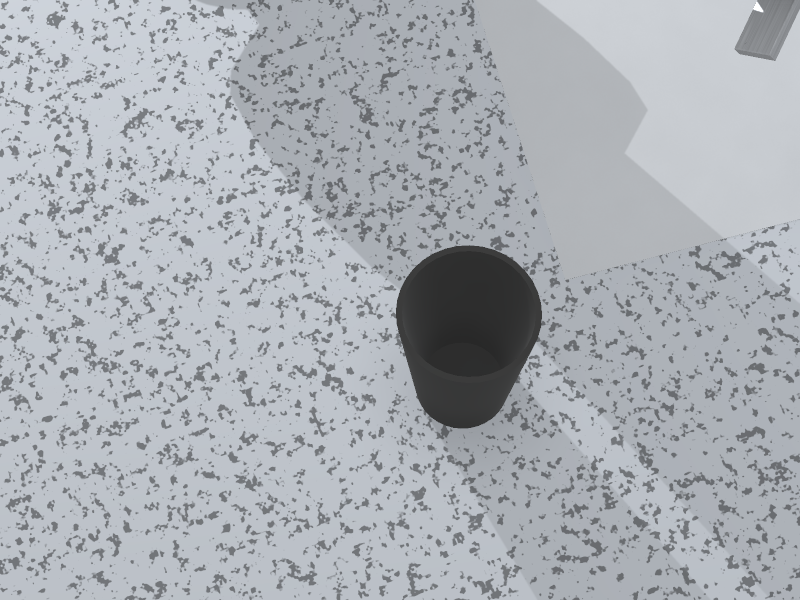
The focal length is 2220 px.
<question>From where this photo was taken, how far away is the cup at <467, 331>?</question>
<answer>1144mm.</answer>
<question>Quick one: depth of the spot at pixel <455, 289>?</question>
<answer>1099mm.</answer>
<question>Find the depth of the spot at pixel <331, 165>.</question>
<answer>1196mm.</answer>
